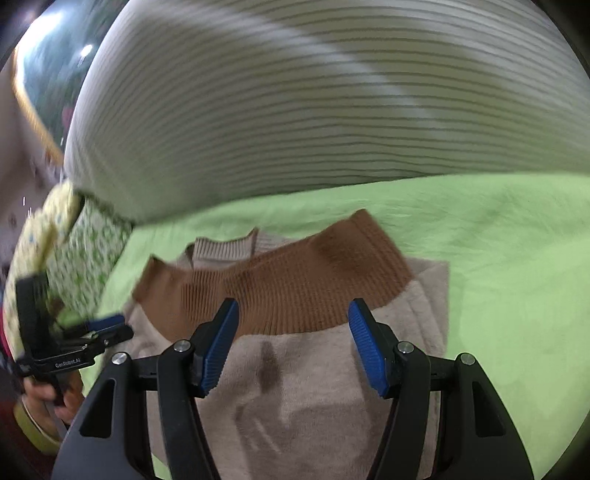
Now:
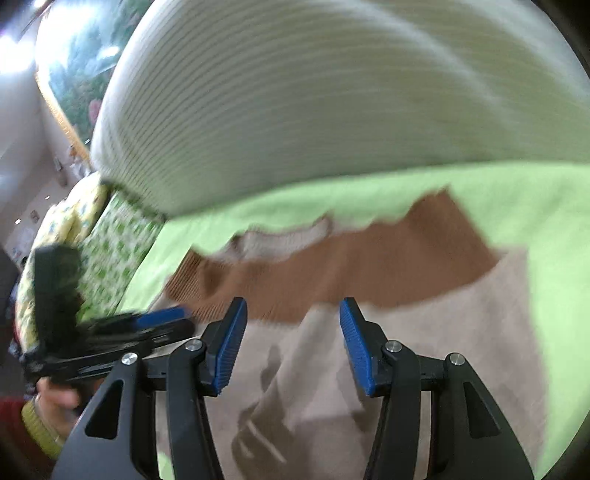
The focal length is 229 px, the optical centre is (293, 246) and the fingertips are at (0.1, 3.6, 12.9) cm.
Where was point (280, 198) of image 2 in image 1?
[225, 212]
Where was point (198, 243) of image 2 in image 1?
[156, 253]
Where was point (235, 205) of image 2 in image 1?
[190, 217]
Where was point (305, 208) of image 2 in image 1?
[245, 222]
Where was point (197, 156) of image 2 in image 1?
[156, 172]
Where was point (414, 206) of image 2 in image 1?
[334, 224]
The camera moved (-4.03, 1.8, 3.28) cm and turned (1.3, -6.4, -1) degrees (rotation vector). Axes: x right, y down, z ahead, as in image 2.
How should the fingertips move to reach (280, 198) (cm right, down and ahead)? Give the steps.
In image 1: (225, 212)
Lens distortion: too large to triangulate
Estimated depth ≈ 26.4 cm
Right of the camera = (x - centre x) * depth / focal length = (280 - 293) * 26.4 / 229 = -1.5 cm
Down from the camera = (y - centre y) * depth / focal length = (198 - 246) * 26.4 / 229 = -5.5 cm
Offset = (right, down, depth) - fingertips = (-1.5, -5.5, 26.4) - (0.1, 3.6, 12.9) = (-1.6, -9.1, 13.5) cm
Between the fingers? no
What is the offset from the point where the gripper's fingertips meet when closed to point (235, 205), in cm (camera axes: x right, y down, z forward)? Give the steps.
In image 1: (190, 217)
Lens distortion: too large to triangulate
Estimated depth ≈ 31.9 cm
Right of the camera ≈ -8.3 cm
Down from the camera ≈ -5.8 cm
Offset = (right, down, depth) - fingertips = (-8.3, -5.8, 31.9) - (0.1, 3.6, 12.9) = (-8.4, -9.4, 19.0) cm
Between the fingers? no
